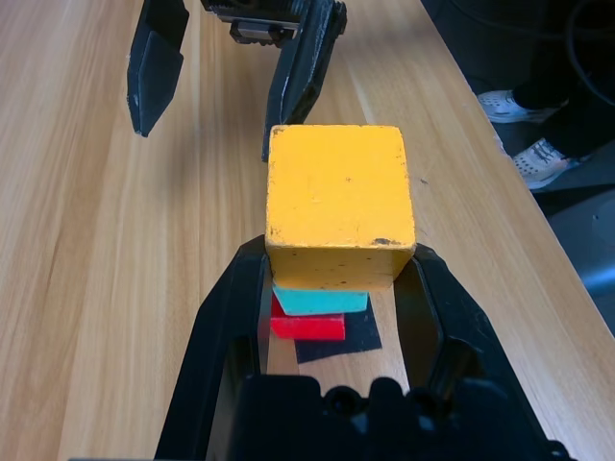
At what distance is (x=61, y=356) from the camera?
0.794ft

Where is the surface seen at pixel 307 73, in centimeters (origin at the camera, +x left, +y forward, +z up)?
(-0.1, 17.6, 7.3)

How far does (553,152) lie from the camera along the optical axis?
1.108 m

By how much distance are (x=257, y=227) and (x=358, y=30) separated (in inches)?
9.60

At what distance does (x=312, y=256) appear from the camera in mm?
102

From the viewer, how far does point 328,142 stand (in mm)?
107

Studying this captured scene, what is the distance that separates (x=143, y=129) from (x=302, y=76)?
9.0cm

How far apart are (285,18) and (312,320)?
153 mm

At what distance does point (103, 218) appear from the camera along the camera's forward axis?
0.299 m

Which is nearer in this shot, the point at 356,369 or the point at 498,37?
the point at 356,369

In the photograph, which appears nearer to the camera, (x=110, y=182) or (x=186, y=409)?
(x=186, y=409)

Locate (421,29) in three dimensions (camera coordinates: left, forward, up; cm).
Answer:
(-11.2, 36.8, 19.7)

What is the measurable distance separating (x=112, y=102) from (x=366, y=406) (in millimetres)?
407

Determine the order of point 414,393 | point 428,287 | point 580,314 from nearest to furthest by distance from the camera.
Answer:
point 414,393, point 428,287, point 580,314

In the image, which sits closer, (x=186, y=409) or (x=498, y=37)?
(x=186, y=409)

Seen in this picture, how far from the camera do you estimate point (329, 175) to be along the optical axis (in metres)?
0.103

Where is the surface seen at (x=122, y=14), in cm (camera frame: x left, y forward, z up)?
(22.7, 47.0, 26.9)

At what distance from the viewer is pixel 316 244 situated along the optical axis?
3.74 inches

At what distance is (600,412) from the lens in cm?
18.9

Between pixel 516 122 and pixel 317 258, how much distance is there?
144.0 cm

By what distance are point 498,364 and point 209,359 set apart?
0.056 metres

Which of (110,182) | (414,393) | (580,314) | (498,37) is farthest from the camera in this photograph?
(498,37)

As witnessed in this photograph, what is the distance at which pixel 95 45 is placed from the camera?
0.439 meters
